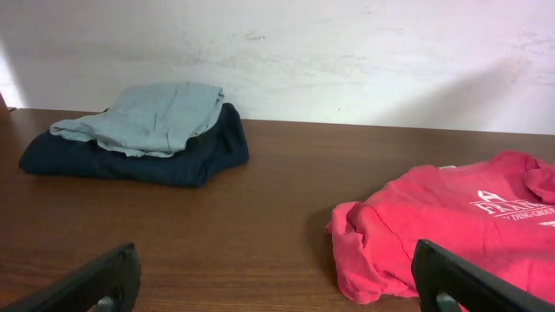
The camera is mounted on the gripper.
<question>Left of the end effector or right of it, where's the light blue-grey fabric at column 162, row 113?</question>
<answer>Left.</answer>
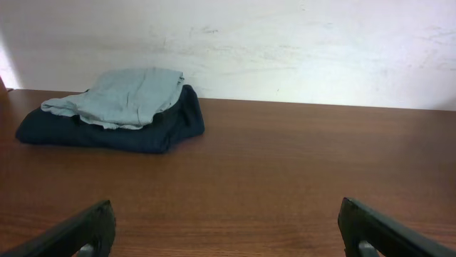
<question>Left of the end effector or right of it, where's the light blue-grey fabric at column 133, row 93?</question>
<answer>Left.</answer>
